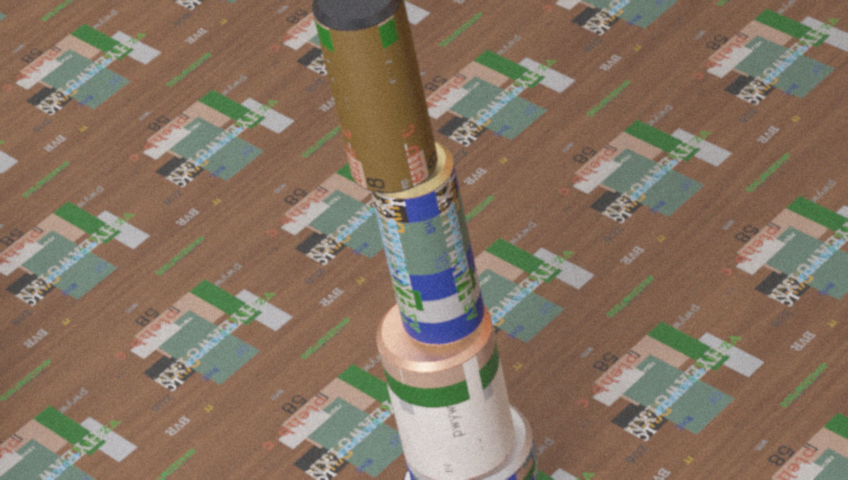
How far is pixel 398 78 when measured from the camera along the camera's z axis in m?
1.76

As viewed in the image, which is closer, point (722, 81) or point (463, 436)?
point (463, 436)

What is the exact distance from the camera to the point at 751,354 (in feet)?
6.94

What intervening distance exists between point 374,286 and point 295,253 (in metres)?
0.08

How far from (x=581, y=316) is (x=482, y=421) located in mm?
247

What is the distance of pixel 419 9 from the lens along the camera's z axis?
8.074ft

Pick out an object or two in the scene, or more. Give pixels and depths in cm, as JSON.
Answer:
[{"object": "can", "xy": [377, 92], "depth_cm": 176.2}]

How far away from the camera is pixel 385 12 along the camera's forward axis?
173.4cm

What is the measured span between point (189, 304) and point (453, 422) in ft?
1.23

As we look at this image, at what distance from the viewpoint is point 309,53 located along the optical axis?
8.014 feet

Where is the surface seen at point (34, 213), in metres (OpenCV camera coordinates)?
(-0.301, -0.020, 2.353)

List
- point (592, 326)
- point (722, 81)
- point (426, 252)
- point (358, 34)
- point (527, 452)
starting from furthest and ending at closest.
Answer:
1. point (722, 81)
2. point (592, 326)
3. point (527, 452)
4. point (426, 252)
5. point (358, 34)

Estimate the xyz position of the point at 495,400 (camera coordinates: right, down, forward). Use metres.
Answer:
(0.046, 0.102, 1.944)

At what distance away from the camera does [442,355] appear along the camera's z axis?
1905 millimetres

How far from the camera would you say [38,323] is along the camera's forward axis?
2260mm

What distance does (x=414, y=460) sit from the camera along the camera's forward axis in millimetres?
1975

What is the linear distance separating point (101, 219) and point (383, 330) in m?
0.47

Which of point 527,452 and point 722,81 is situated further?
point 722,81
